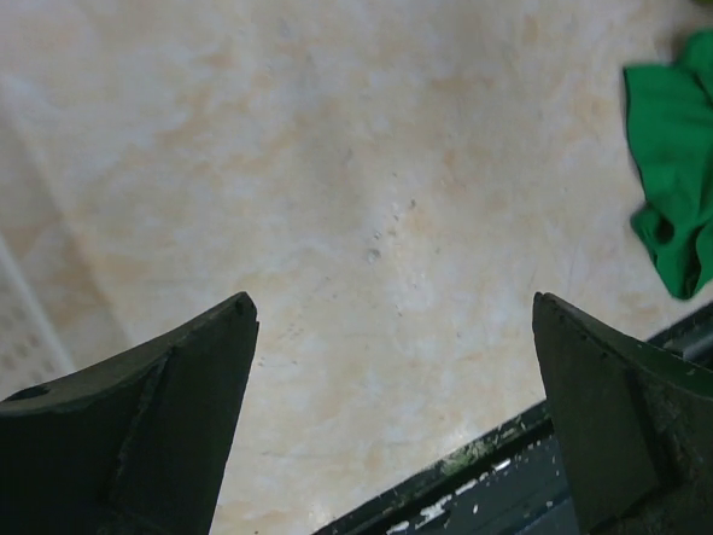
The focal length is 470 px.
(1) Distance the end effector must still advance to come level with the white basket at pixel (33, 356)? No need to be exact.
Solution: Roughly 29 millimeters
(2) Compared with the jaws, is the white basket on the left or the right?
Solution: Left
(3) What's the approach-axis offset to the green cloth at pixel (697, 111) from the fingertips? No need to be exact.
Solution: Roughly 258 millimeters
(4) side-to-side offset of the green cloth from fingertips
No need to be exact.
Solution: Right 252 millimeters
